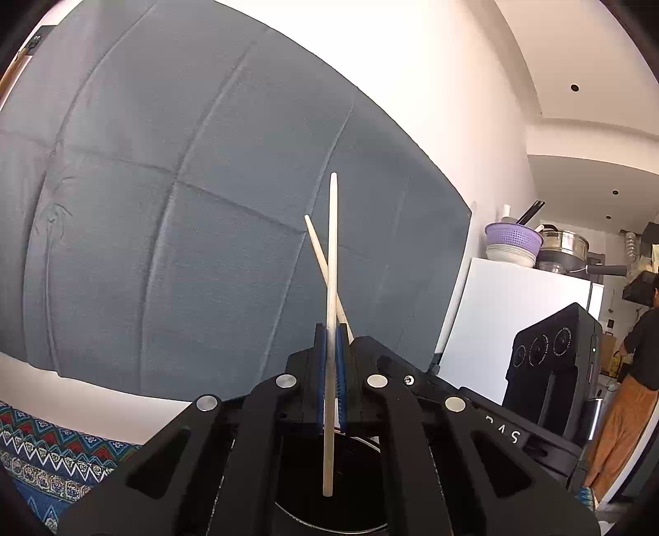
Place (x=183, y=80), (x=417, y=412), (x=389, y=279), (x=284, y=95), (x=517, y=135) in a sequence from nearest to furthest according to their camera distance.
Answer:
(x=417, y=412) < (x=183, y=80) < (x=284, y=95) < (x=389, y=279) < (x=517, y=135)

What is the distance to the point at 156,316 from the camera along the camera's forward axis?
270 mm

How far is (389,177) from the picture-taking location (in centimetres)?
47.9

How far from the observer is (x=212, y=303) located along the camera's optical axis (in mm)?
316

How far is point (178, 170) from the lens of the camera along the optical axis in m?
0.257

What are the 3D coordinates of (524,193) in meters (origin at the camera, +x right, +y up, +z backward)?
(1.412, 0.539, -1.361)

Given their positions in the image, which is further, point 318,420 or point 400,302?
point 400,302

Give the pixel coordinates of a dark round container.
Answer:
(358, 493)

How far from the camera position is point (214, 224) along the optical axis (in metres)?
0.300

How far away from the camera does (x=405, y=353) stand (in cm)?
63.5

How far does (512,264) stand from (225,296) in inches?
32.39

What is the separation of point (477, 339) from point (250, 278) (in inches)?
29.00

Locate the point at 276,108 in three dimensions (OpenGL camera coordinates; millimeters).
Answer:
(-76, 237, -316)

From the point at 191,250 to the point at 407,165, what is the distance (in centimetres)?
46.0

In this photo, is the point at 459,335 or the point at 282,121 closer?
the point at 282,121

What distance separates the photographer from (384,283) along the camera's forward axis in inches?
20.49

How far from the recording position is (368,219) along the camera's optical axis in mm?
463

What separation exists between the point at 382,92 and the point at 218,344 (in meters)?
0.554
